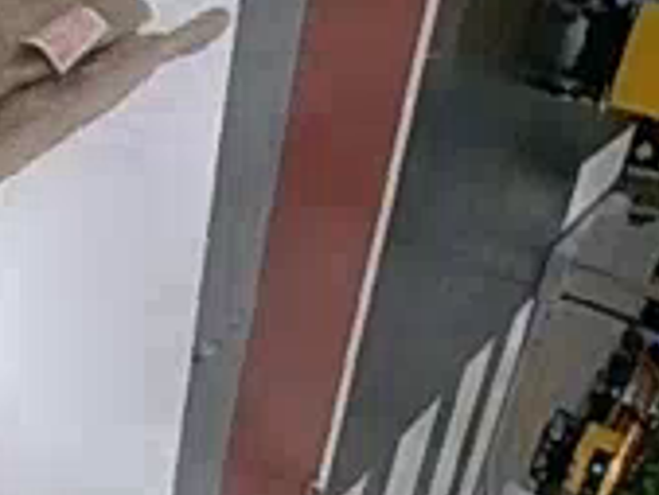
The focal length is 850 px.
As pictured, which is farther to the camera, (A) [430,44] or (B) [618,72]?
(B) [618,72]

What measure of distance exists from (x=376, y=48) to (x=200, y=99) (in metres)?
2.436

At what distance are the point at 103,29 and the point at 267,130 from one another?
76.99 inches

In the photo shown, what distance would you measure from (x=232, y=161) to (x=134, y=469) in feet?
5.502

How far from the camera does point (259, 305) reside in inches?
110.26

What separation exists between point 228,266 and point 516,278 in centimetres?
389.2

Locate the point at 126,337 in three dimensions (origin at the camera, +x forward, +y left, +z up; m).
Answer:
(0.523, 0.128, -0.057)

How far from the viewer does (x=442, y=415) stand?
5.390 m

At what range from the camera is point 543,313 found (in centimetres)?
709.6

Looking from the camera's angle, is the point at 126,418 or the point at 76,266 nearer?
the point at 76,266

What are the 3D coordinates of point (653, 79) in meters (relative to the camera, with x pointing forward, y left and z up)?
(4.505, -1.559, 0.837)

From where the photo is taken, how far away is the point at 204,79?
497 mm

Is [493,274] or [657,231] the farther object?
[657,231]

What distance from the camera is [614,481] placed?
922.1 cm

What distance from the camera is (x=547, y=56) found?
4762mm

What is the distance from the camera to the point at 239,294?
8.226 ft

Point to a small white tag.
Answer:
[68,37]

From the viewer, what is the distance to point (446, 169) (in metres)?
3.938
